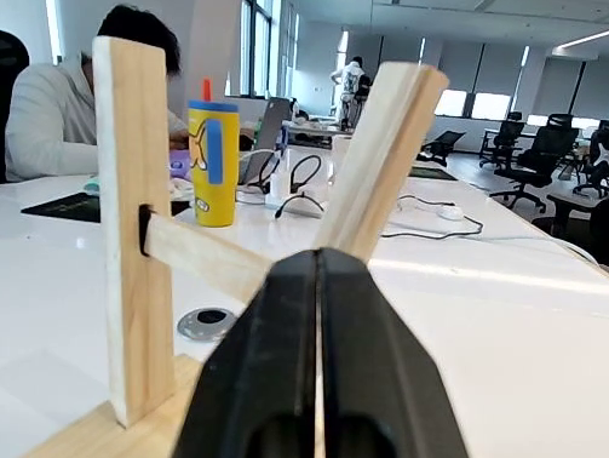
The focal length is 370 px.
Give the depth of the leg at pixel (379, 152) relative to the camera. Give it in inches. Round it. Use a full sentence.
The leg at pixel (379, 152) is at a depth of 5 inches.
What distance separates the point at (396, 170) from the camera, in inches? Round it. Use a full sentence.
The point at (396, 170) sits 5 inches from the camera.
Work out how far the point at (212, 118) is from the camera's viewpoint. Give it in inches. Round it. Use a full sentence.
In camera coordinates, the point at (212, 118) has a depth of 24 inches.
